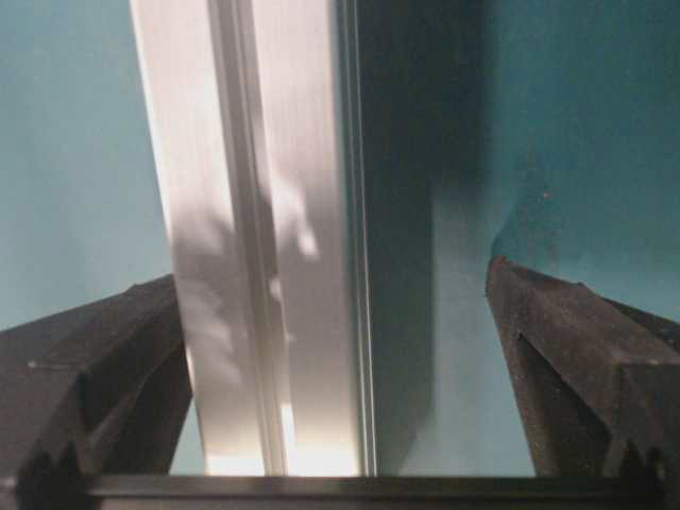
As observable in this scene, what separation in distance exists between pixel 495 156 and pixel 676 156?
41mm

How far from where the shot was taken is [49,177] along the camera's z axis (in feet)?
0.561

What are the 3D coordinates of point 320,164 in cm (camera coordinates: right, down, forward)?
(-0.3, -1.7, 11.5)

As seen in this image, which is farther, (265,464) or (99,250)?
(99,250)

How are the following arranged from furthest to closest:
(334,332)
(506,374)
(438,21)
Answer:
(506,374)
(438,21)
(334,332)

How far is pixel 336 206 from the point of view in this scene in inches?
4.60

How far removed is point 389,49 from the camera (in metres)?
0.153

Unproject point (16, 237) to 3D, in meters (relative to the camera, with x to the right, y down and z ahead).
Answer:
(-0.082, -0.007, 0.178)

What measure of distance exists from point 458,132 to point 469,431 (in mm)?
84

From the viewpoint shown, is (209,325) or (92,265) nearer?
(209,325)

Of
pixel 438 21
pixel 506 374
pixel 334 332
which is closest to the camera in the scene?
pixel 334 332

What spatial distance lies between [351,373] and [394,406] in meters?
0.073

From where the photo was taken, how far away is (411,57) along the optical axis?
154mm

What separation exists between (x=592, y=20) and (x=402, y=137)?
4.8 cm

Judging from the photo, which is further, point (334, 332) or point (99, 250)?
point (99, 250)

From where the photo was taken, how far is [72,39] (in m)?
0.157

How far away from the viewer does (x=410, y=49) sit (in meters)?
0.153

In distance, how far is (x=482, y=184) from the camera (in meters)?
0.164

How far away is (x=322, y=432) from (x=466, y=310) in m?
0.063

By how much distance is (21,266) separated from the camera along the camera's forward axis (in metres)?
0.181

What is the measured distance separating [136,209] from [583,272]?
0.113 meters

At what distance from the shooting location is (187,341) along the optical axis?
5.17 inches

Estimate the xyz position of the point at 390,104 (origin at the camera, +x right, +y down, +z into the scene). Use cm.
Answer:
(1.3, -3.7, 15.8)
